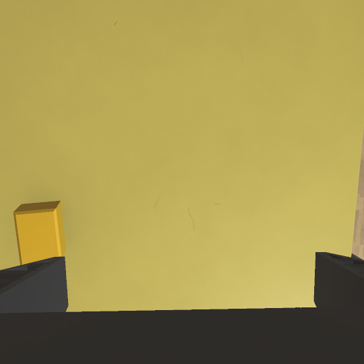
<question>Distance of the block near 39,231 from the lens? (Unit: cm)</question>
<answer>22.7 centimeters</answer>
<question>Along the viewing direction, how far away is the spot at pixel 106,39? (Unit: cm)</question>
<answer>23.7 centimeters</answer>
<question>What distance is there between the block near 39,231 and the spot at pixel 126,72? (Unit: cm)</question>
<answer>10.6 centimeters</answer>
